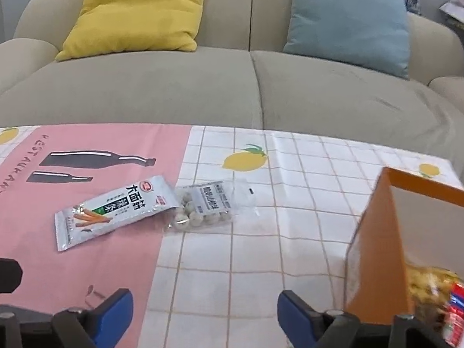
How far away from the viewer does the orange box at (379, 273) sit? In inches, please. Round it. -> The depth is 8 in.
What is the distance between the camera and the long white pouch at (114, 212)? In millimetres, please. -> Looks like 335 mm.
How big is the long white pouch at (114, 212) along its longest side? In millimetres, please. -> I'd guess 140 mm.
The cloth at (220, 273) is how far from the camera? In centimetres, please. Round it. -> 30 cm.
